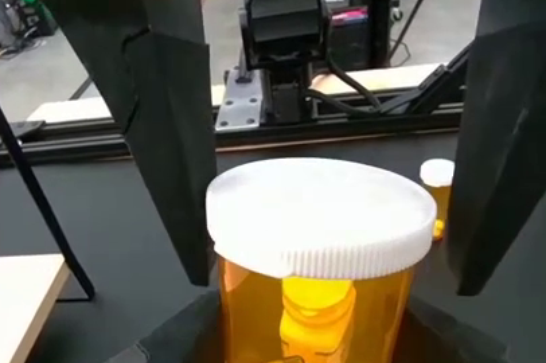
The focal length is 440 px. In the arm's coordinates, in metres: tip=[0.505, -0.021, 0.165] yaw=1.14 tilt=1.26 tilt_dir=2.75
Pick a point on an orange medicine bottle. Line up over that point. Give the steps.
Orange medicine bottle: pixel (316, 328)
Spot straight below the gripper: (303, 315)
Error right in the picture ~ 0.001 m
Error up in the picture ~ -0.022 m
Picture right, in the arm's axes = (cos(yaw), sin(yaw)) = (cos(1.14), sin(1.14)) = (0.418, 0.909)
Picture up, in the arm's axes = (-sin(yaw), cos(yaw)) = (-0.909, 0.418)
Move = error right * picture right + error up * picture up = 0.001 * (0.418, 0.909) + (-0.022) * (-0.909, 0.418) = (0.020, -0.008) m
Goal = tip + move = (0.505, -0.021) + (0.020, -0.008) = (0.525, -0.029) m
Length of the move = sqrt(0.020**2 + (-0.008)**2) = 0.022 m
Lined up before the move (within 0.02 m)? 0.022 >= 0.02, so no
